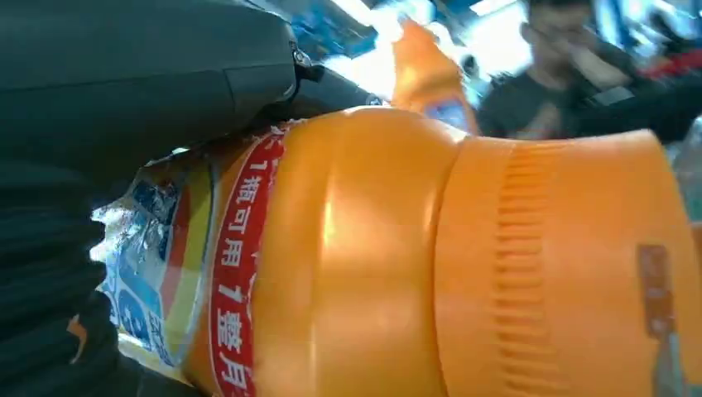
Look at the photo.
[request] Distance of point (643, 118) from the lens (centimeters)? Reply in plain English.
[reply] I'd estimate 61.8 cm.
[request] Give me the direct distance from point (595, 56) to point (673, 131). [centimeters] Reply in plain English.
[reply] I get 40.1 cm.
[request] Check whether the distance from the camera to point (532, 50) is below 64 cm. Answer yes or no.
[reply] No
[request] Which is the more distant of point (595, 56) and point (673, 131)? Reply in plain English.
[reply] Point (595, 56) is deeper.
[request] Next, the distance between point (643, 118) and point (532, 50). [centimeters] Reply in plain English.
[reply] ~51.6 cm
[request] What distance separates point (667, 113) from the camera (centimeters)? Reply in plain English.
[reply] 59.9 cm.
